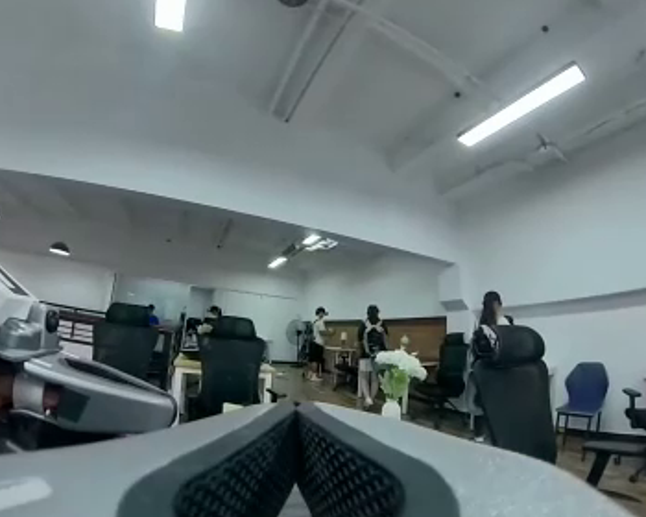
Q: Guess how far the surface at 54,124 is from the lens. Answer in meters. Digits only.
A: 1.9
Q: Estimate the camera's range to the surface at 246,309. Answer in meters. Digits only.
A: 4.5
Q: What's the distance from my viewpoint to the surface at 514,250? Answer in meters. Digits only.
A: 3.2
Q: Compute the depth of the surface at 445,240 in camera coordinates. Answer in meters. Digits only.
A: 3.7
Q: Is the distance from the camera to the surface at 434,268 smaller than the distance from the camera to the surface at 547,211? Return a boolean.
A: false
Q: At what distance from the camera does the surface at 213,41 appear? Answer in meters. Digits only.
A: 2.1
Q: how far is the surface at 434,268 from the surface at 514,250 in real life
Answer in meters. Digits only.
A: 1.3
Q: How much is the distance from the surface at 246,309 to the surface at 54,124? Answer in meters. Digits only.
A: 3.7
